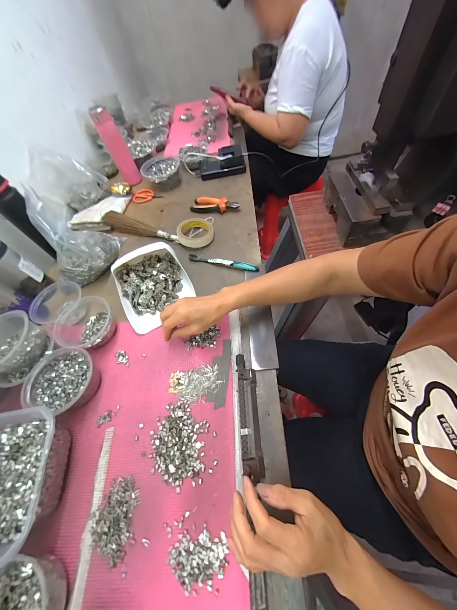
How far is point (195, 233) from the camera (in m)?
0.580
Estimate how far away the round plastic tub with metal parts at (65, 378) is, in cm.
39.8
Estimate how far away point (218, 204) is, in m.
0.633
